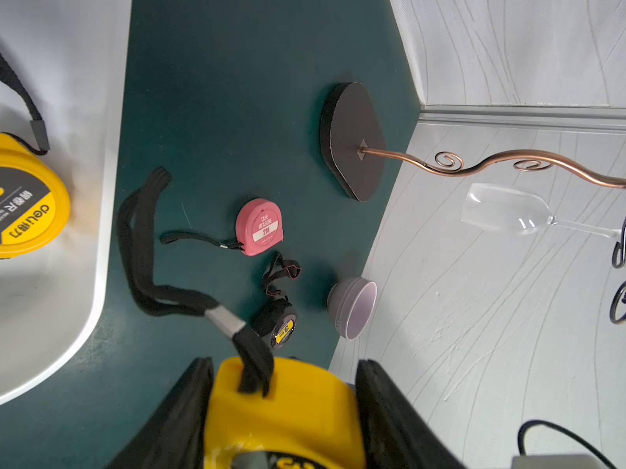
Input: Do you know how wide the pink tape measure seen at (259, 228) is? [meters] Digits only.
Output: 0.06
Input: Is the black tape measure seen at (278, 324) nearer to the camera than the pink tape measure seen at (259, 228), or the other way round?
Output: pink tape measure
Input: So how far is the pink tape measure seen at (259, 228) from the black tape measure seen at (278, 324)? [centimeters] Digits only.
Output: 14
